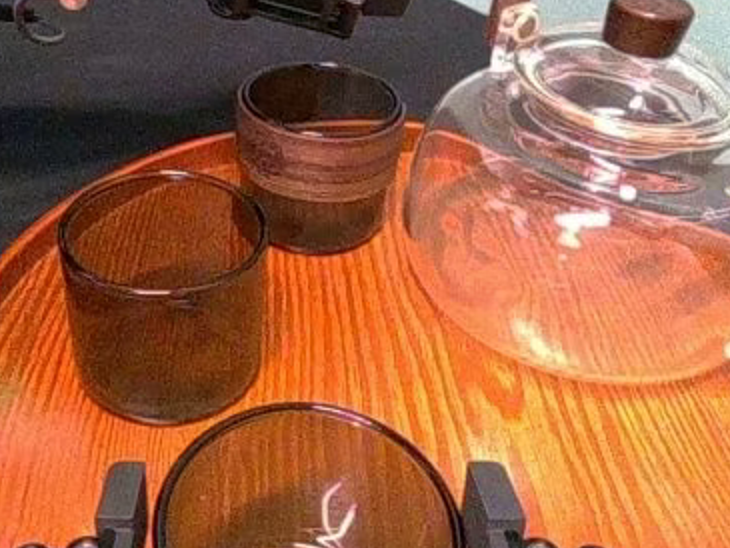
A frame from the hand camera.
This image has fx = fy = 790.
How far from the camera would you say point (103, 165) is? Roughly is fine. About 39 cm
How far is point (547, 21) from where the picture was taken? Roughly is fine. About 57 cm
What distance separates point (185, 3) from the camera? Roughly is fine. About 58 cm
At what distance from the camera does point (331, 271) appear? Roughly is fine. About 34 cm
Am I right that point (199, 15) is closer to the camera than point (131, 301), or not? No
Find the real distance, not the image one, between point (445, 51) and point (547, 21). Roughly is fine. About 8 cm
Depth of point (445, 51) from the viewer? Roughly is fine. About 55 cm
